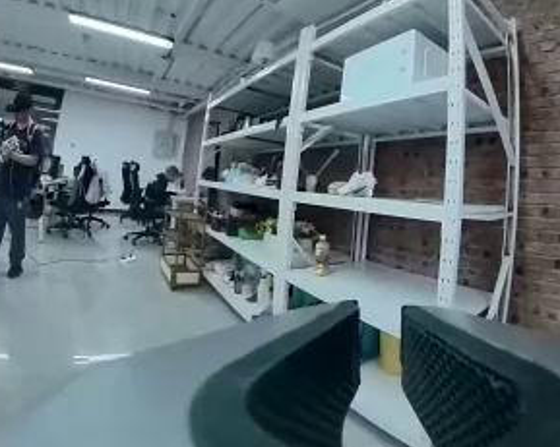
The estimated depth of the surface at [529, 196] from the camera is 999 millimeters.
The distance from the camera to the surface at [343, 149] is 2078 millimeters.
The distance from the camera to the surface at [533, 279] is 1006 millimeters.
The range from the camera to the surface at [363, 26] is 1083 millimeters.
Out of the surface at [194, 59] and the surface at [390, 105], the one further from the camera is the surface at [194, 59].
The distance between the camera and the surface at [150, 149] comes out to 6113 millimeters.
